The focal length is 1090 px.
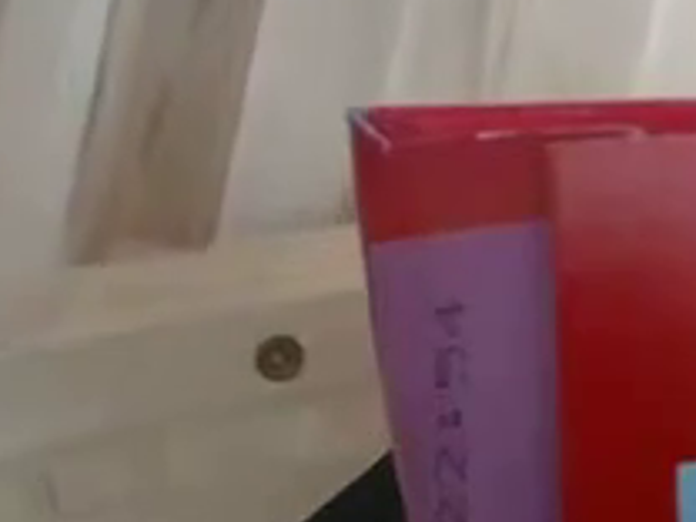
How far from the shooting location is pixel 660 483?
0.06 meters

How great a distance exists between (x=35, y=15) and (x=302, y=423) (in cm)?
19.6

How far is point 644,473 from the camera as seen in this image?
60 mm

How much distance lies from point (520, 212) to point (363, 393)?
145 mm

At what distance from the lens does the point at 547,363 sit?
0.06 m

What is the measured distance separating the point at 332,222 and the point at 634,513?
0.31 metres

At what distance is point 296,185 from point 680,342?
1.018 feet

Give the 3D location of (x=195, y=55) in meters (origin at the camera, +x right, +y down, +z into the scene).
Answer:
(-0.045, -0.065, 0.357)

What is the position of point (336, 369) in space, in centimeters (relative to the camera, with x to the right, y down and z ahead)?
(-0.1, 2.0, 20.3)

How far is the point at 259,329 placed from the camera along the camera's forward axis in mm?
199

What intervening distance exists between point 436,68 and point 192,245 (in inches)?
3.97

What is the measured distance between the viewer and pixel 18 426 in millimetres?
192

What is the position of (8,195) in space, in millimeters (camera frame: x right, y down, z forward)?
(-99, -19, 349)

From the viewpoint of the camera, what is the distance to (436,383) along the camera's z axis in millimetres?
66

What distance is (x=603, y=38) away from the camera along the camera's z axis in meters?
0.39

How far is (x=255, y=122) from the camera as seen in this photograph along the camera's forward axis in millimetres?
363

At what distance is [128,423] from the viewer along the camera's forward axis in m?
0.20

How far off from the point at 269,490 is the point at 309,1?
205 millimetres
